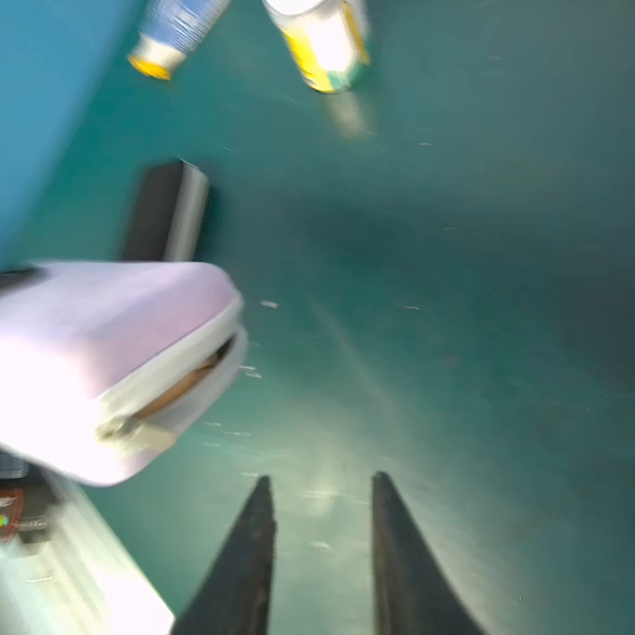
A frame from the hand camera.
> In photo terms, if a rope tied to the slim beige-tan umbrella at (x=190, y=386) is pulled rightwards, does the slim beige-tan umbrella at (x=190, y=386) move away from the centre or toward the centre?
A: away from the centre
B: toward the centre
B
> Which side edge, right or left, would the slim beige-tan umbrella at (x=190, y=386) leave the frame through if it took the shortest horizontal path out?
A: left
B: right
A
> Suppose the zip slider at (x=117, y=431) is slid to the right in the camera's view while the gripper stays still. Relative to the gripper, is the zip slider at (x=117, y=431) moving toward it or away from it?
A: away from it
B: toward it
B
